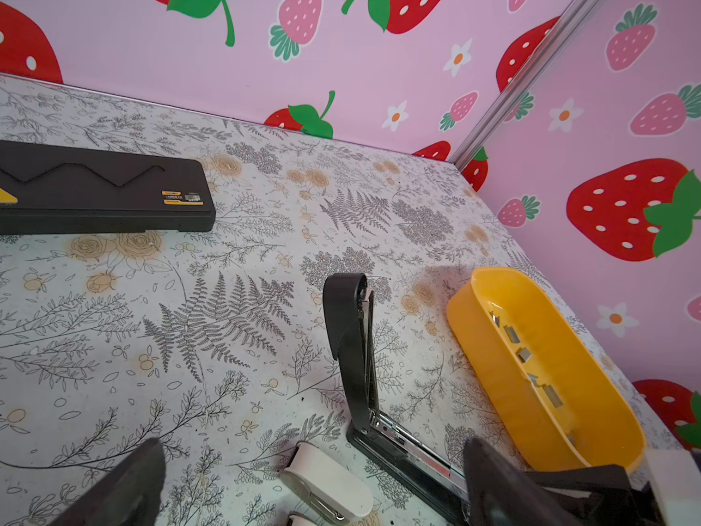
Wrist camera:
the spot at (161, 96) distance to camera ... 45 centimetres.
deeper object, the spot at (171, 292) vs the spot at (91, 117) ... The spot at (91, 117).
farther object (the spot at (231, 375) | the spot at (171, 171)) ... The spot at (171, 171).
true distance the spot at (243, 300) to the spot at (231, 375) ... 8 centimetres.
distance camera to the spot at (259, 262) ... 35 centimetres.
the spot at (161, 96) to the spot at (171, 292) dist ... 34 centimetres.
